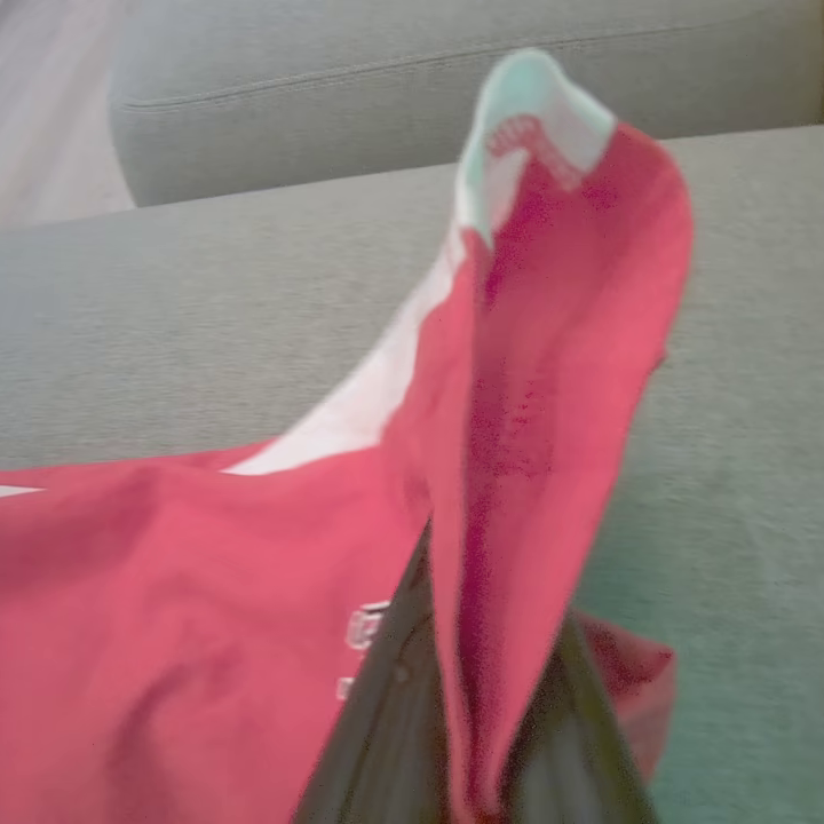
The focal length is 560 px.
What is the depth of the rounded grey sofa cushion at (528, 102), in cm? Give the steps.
True span ≈ 53.6 cm
Edge pixels: (110, 102), (819, 102)
Span in the image = 819 − 110 = 709 px
Distance from the camera = focal length × true span / span in the image = 560 × 53.6 / 709 = 42.3 cm
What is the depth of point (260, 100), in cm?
40.6
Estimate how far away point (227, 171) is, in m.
0.439
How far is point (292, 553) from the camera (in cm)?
15.9
